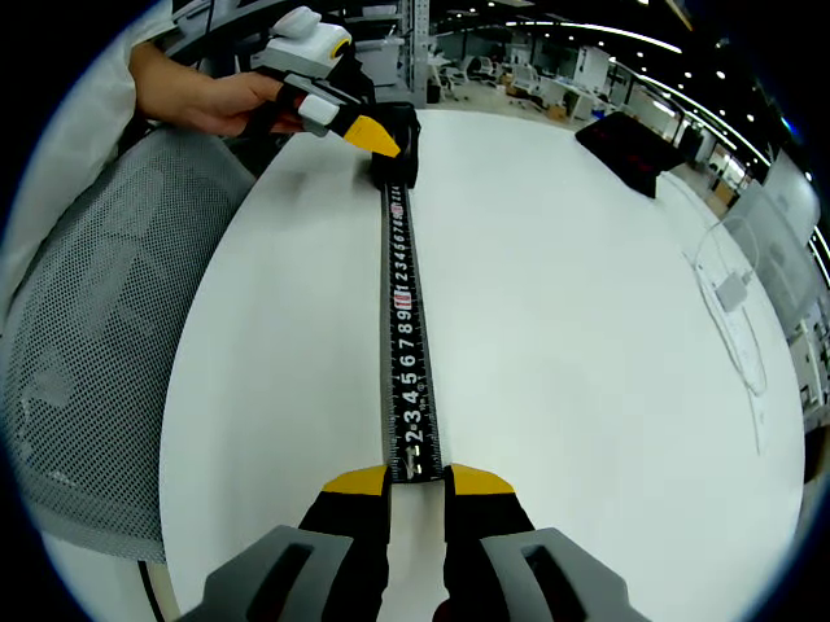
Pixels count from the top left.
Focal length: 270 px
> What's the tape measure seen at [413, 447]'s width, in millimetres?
~26 millimetres.
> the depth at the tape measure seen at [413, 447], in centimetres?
~12.3 centimetres.
